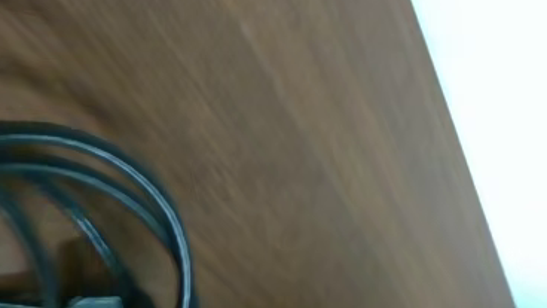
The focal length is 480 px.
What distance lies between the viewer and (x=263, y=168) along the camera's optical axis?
0.253m

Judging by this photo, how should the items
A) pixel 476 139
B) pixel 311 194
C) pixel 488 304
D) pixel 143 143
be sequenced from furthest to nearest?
pixel 488 304 > pixel 476 139 > pixel 311 194 > pixel 143 143

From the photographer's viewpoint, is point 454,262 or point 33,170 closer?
point 33,170

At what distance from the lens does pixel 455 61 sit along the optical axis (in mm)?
377

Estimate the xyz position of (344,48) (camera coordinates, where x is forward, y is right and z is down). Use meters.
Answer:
(0.302, 0.042, -0.064)

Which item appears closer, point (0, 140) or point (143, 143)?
point (0, 140)

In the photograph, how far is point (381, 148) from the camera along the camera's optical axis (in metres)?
0.339

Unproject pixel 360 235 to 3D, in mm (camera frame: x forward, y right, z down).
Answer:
(325, 58, 55)

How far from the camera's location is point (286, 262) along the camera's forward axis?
0.885 feet

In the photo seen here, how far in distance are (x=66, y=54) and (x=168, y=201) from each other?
0.239 feet

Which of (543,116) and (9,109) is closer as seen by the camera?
(9,109)

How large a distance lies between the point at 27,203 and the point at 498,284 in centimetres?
51.7

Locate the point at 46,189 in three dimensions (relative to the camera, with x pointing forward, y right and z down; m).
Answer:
(0.169, -0.082, 0.013)

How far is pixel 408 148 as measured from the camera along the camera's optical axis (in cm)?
36.8

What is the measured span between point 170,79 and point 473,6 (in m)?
0.229

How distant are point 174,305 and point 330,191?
125mm

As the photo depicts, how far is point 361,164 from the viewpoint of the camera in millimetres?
323

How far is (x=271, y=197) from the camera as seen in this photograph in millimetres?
258

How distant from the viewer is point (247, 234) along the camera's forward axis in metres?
0.246

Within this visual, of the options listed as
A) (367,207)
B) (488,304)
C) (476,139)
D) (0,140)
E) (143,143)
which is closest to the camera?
(0,140)

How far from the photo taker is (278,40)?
0.258 m

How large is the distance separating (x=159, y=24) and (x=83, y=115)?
0.171 ft
